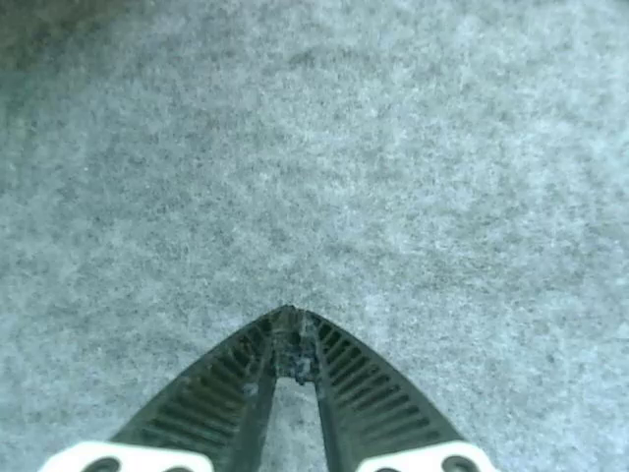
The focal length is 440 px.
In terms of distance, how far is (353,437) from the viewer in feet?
0.27

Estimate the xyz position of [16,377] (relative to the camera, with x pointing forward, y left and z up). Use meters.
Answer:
(0.139, 0.097, -0.044)

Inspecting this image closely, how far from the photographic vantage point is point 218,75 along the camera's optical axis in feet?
0.50

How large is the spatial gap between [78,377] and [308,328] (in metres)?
0.08

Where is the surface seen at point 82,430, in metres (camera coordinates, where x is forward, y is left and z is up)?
(0.136, 0.074, -0.059)

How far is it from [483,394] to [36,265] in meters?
0.15

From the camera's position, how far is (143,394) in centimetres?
13.7

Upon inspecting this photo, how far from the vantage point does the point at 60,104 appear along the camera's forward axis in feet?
0.50

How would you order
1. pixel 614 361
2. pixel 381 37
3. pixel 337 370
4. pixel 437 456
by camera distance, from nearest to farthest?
pixel 437 456, pixel 337 370, pixel 614 361, pixel 381 37

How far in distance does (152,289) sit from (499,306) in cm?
10.8

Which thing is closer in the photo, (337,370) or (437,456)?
(437,456)

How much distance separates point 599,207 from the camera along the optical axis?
0.14 metres

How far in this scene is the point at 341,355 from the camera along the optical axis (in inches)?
4.20

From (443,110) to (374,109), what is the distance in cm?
2.2

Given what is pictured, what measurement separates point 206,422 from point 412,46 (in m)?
0.13

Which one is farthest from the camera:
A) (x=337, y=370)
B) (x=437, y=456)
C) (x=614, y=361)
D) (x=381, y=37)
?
(x=381, y=37)

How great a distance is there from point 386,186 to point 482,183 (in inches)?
1.19

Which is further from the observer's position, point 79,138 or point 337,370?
point 79,138

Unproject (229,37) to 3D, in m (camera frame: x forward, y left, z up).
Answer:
(0.154, 0.033, 0.069)

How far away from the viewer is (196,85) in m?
0.15

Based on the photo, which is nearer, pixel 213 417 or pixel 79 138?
pixel 213 417

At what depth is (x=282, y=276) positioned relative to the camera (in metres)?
0.14

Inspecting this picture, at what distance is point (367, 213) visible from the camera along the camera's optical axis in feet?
0.47
